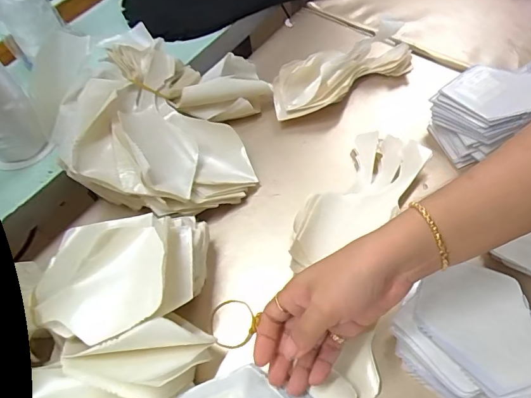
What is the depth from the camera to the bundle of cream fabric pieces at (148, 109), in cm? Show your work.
Edge pixels: (62, 100), (271, 100)
True span across the line of sight ≈ 23.1 cm
Span in pixels = 271 - 62 = 209 px
Focal length ≈ 430 px
Depth = focal length * true span / span in pixels = 430 * 23.1 / 209 = 47.5 cm
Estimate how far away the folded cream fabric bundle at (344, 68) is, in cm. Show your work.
Edge pixels: (273, 98), (409, 47)
True span across the line of sight ≈ 18.4 cm
Span in pixels = sqrt((409 - 273)^2 + (98 - 47)^2) = 145 px
Depth = focal length * true span / span in pixels = 430 * 18.4 / 145 = 54.6 cm
